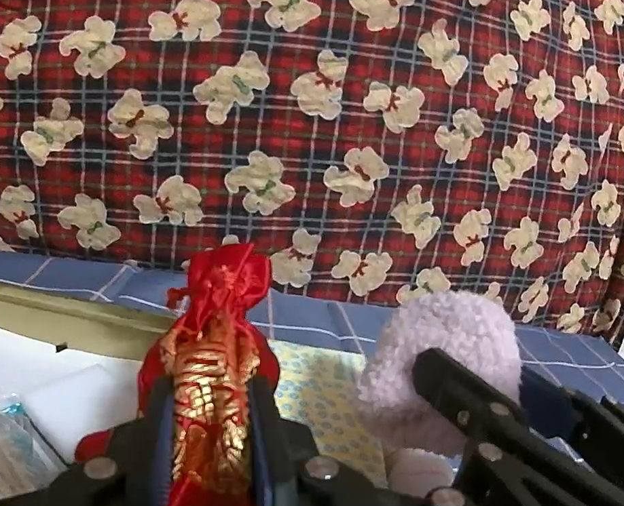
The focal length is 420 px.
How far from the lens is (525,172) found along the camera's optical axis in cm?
51.7

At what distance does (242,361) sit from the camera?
0.386 ft

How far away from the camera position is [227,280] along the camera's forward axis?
154mm

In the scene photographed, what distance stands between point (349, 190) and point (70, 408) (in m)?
0.37

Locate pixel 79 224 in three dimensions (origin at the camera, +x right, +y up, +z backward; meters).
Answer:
(-0.264, 0.037, -0.421)

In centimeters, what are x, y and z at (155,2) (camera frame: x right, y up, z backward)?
(-14.6, 26.9, -35.7)

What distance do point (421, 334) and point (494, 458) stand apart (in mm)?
80

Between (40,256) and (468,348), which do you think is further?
(40,256)

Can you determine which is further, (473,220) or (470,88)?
(473,220)

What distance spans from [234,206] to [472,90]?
1.075 feet

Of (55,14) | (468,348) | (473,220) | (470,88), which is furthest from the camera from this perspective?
(473,220)

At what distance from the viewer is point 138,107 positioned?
38.7 cm

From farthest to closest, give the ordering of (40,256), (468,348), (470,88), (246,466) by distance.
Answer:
1. (470,88)
2. (40,256)
3. (468,348)
4. (246,466)

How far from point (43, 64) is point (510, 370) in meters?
0.48

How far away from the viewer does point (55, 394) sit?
0.18m

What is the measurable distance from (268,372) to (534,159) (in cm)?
53.8

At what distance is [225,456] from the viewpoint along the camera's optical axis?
88 millimetres

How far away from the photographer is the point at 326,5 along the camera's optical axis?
15.33 inches

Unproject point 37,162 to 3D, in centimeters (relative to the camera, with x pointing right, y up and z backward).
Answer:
(-29.7, 10.8, -37.9)

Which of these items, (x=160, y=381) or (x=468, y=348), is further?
(x=468, y=348)

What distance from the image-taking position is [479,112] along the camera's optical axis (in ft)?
1.55

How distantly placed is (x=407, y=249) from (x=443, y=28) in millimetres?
280

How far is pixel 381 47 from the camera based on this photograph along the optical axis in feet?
1.38
